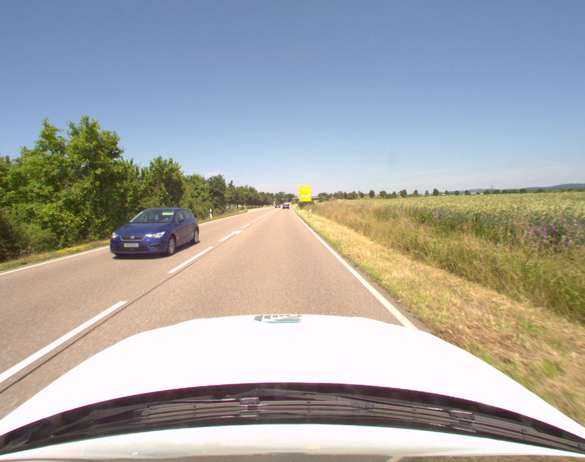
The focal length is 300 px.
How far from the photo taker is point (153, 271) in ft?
22.3

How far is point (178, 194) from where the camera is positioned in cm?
2452

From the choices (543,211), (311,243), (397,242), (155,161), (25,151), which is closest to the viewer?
(543,211)

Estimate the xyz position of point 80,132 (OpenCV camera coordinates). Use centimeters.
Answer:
(-1012, -463, 1309)

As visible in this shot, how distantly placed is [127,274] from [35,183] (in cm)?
933

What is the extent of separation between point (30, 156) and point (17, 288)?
11.1 meters

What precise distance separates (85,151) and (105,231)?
3.88 meters

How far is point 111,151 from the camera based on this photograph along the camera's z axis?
14867mm

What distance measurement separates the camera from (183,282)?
19.1ft

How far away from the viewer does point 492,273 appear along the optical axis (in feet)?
20.4

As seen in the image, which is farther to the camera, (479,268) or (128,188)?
(128,188)

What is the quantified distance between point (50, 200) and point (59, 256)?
7.11m

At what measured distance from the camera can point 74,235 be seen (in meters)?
12.1

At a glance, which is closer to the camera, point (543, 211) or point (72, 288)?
point (72, 288)

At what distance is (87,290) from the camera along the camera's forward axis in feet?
17.4

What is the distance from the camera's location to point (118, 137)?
14.9 m

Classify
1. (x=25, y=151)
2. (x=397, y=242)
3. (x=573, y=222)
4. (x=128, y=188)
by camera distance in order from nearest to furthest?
(x=573, y=222) < (x=397, y=242) < (x=25, y=151) < (x=128, y=188)

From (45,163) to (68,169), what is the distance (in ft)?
2.85

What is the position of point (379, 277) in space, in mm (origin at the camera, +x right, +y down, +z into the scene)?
(1672, 866, 6048)

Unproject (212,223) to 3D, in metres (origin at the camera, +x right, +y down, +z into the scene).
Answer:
(-6.63, -0.69, 23.88)

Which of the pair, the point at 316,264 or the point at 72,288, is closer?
the point at 72,288

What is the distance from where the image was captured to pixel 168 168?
856 inches

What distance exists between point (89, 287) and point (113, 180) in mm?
11820
